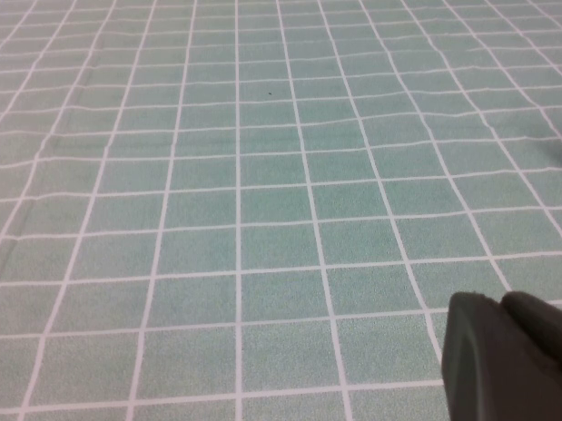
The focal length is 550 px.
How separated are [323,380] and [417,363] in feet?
0.158

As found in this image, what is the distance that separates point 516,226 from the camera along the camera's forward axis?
1.141 ft

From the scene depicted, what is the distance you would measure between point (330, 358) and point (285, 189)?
14.1cm

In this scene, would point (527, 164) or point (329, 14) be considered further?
point (329, 14)

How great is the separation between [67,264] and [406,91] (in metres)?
0.318

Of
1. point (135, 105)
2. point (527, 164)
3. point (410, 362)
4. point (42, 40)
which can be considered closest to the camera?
point (410, 362)

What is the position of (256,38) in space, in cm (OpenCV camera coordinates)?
(-2.6, -18.4, 58.9)

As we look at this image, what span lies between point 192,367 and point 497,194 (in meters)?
0.231

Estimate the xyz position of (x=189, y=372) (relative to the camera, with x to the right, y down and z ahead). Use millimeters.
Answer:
(-46, 81, 273)

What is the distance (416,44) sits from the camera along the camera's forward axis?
1.845ft

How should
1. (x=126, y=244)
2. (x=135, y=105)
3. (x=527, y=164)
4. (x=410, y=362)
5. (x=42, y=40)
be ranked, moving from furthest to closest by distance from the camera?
(x=42, y=40), (x=135, y=105), (x=527, y=164), (x=126, y=244), (x=410, y=362)

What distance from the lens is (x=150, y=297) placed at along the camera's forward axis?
310 mm

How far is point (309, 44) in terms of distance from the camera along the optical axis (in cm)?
57.5

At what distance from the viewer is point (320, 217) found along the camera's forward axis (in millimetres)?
360

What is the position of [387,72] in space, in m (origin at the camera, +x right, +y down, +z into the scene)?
(0.100, -0.130, 0.518)

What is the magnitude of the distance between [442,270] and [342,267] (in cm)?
5.8

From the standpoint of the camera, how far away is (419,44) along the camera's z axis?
564 millimetres

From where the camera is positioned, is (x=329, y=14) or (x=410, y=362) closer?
(x=410, y=362)

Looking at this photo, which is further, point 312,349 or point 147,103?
point 147,103

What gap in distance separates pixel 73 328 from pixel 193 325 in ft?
0.211

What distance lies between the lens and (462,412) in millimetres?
99

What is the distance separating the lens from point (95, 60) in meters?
0.556

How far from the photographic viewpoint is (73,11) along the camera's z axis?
0.664 m
